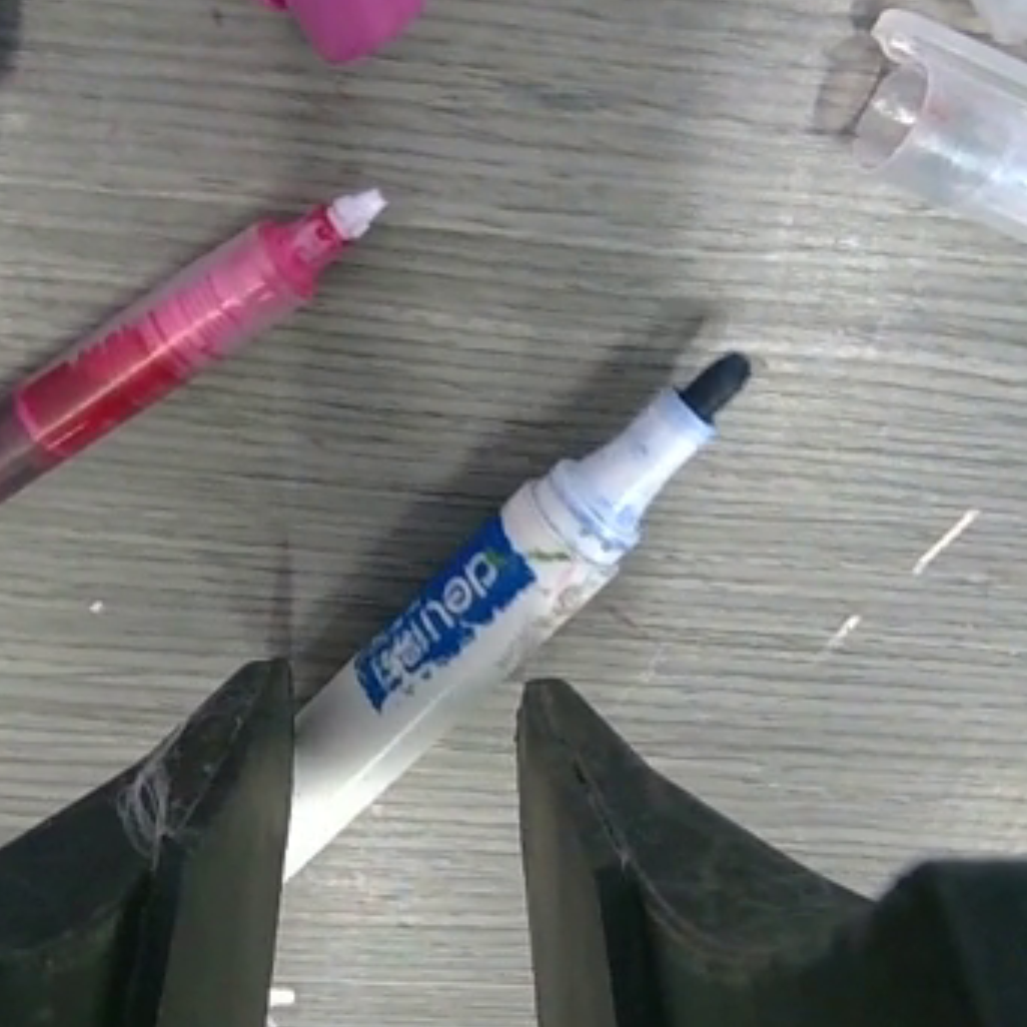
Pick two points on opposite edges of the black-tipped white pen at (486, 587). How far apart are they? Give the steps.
True size: about 1.4 cm
Endpoints: (454, 555), (541, 642)
Size in the image = sqrt((541 - 454)^2 + (642 - 555)^2) = 123 px
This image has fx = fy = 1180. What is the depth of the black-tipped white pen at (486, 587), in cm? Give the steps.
Depth = focal length * true size / size in the image = 1180 * 1.4 / 123 = 13.4 cm
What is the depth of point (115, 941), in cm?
6.6
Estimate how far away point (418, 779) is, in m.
0.168
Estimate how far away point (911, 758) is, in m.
0.170
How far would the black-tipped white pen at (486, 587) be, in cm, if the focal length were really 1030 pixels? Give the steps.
Depth = focal length * true size / size in the image = 1030 * 1.4 / 123 = 11.7 cm
